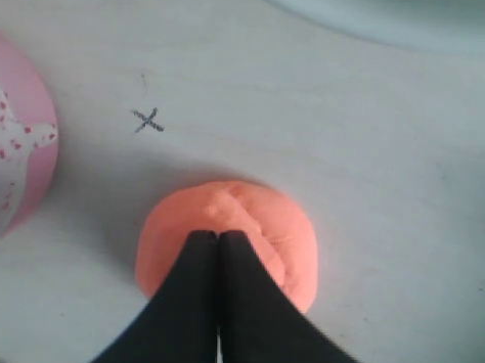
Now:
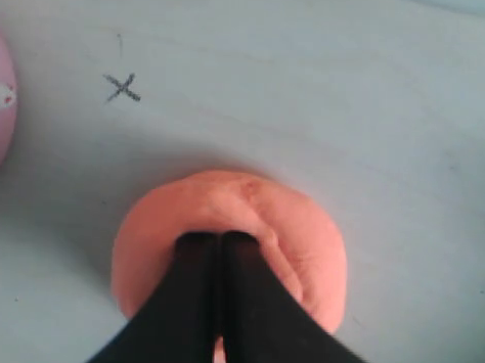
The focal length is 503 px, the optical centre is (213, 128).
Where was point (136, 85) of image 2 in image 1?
[159, 117]
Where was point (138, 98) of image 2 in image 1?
[161, 129]
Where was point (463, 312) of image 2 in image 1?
[463, 306]
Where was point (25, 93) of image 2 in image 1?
[64, 129]
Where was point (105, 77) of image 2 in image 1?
[132, 112]
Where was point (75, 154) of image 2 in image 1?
[109, 180]
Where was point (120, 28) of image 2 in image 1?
[143, 69]
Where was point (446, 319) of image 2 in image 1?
[448, 313]
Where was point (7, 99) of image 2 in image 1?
[51, 136]
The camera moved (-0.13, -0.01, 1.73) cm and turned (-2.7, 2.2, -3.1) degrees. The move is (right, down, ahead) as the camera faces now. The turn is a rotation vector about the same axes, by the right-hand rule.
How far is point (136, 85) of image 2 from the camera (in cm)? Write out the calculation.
In image 1: (159, 117)
Lens distortion: small
Corrected for the turn = (159, 117) rotated by (2.7, -2.2, 3.1) degrees = (141, 90)
Disparity in x = 141 − 136 = 5 px, too small to triangulate
Depth by eye ≈ 12.0 cm
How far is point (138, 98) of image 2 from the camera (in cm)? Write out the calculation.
In image 1: (161, 129)
Lens distortion: small
Corrected for the turn = (161, 129) rotated by (2.7, -2.2, 3.1) degrees = (142, 102)
Disparity in x = 142 − 138 = 4 px, too small to triangulate
Depth by eye ≈ 12.1 cm
